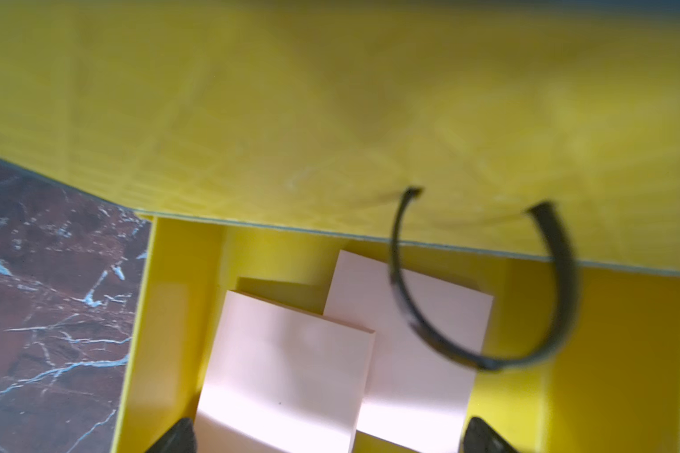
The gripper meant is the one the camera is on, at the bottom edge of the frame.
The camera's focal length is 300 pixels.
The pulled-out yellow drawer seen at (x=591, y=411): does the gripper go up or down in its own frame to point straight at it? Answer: down
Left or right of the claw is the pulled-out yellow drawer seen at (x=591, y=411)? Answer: right
